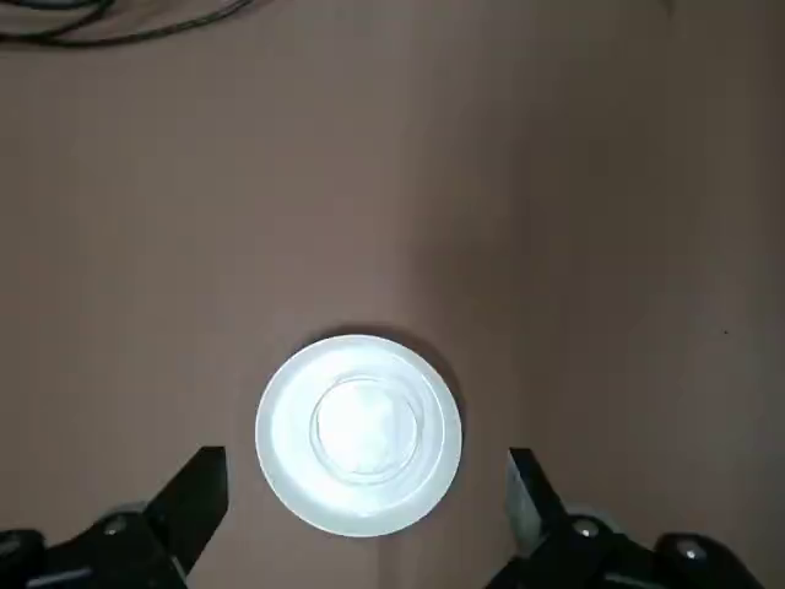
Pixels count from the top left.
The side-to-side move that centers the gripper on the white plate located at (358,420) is 2.9 cm left.
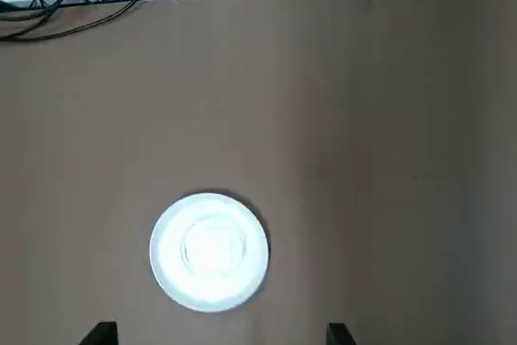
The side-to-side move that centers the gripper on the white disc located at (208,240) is 5.4 cm left.
